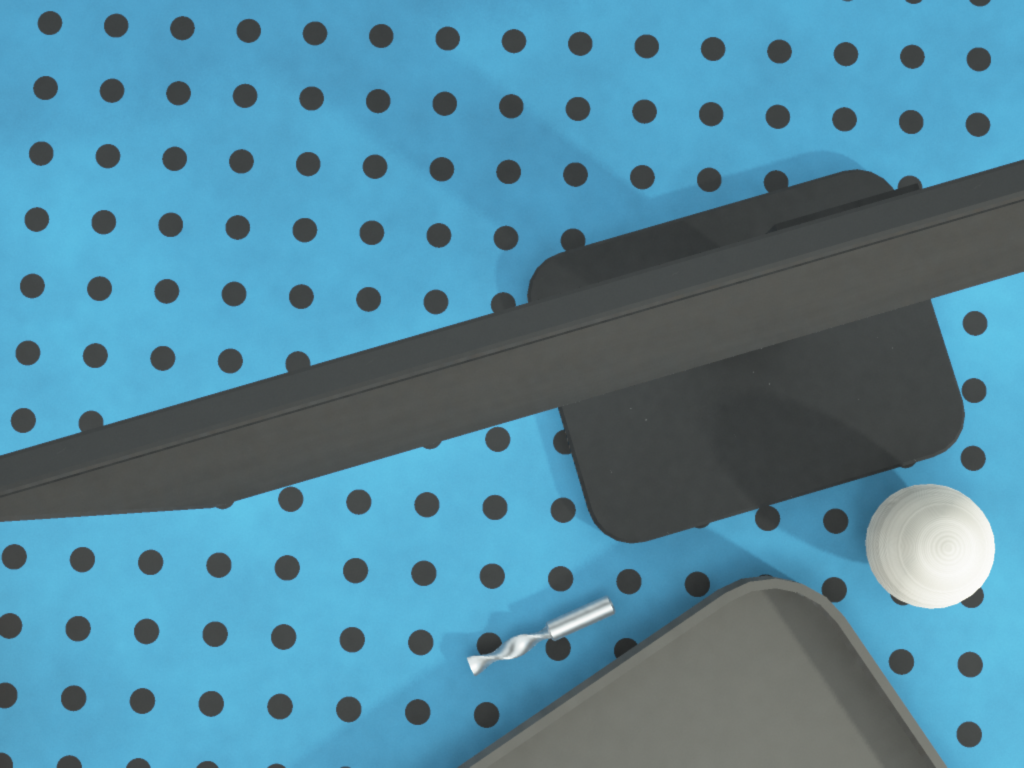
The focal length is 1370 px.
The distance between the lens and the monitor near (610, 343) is 38.4 cm.
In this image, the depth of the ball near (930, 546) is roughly 71.0 cm.
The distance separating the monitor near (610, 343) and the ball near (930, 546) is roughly 38.9 cm.
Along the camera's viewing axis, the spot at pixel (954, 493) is 73.0 cm out.
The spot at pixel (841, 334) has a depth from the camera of 77.4 cm.
